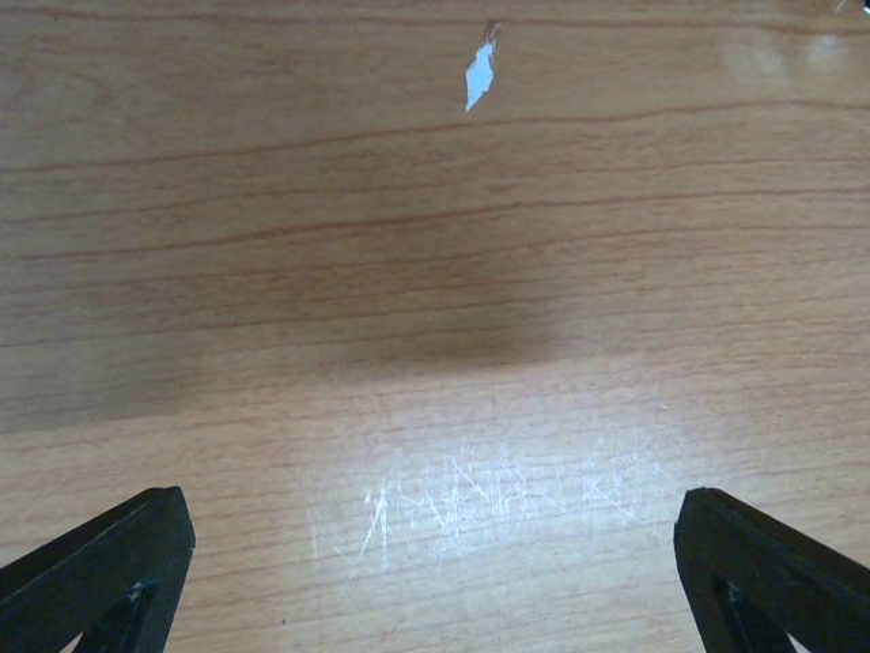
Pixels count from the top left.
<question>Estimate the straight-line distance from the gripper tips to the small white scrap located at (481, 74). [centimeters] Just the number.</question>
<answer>9.0</answer>
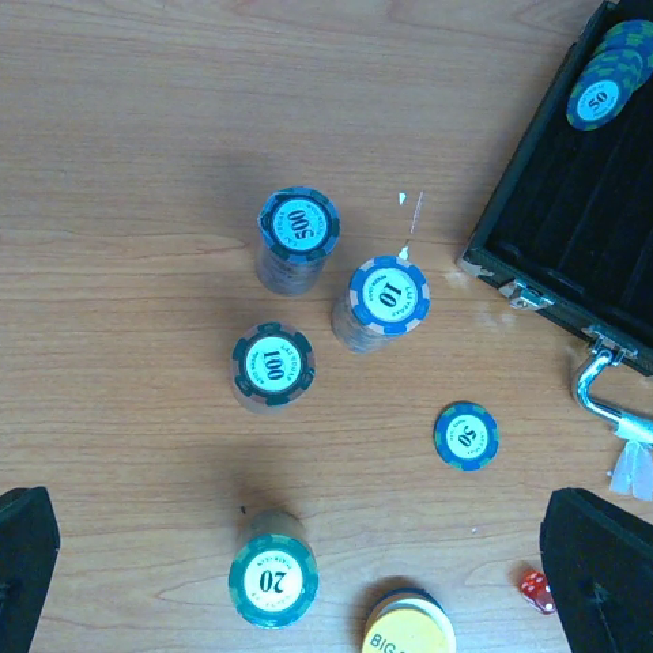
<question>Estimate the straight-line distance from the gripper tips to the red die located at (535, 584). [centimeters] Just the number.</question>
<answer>27.8</answer>
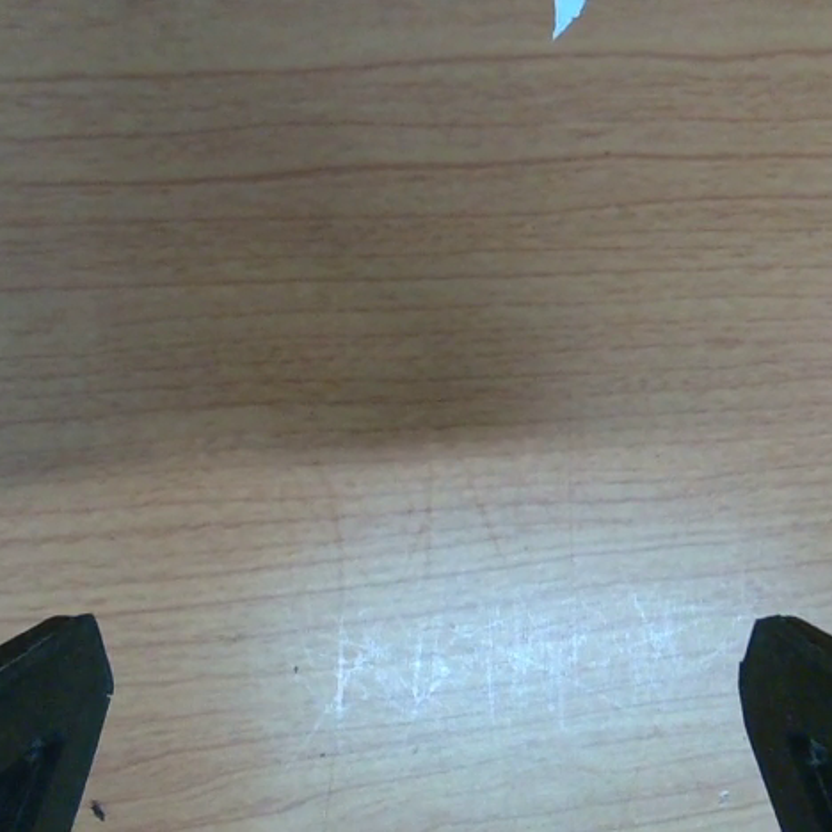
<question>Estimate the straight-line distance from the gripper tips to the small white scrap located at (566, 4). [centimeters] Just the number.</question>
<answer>11.4</answer>
